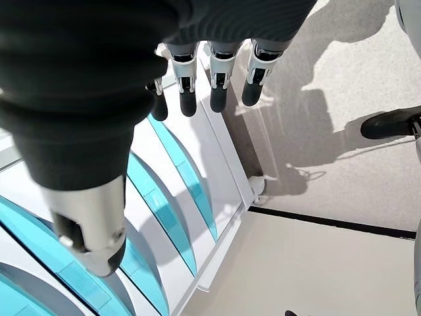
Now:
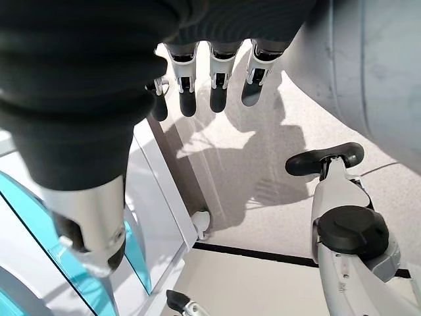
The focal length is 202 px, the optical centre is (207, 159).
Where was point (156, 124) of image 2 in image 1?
hidden
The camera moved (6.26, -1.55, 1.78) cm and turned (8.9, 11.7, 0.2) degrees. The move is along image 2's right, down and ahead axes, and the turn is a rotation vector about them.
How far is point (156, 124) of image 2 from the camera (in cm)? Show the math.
In image 1: hidden, so can't triangulate
Estimated depth ≈ 80.9 cm
